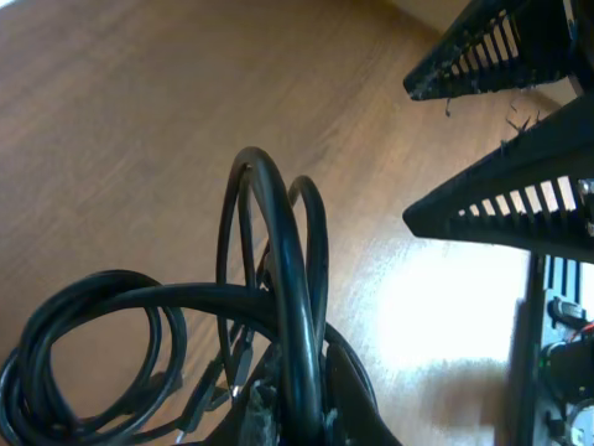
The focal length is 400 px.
estimated 3D distance, pixel (405, 227) to pixel (156, 248):
11.5 inches
pixel (436, 133) distance from viewpoint:
23.9 inches
pixel (583, 154) distance to camera:
4.1 inches
distance between pixel (454, 413) and pixel (436, 133):
15.5 inches
farther from viewpoint pixel (327, 165) vs pixel (454, 413):
pixel (327, 165)
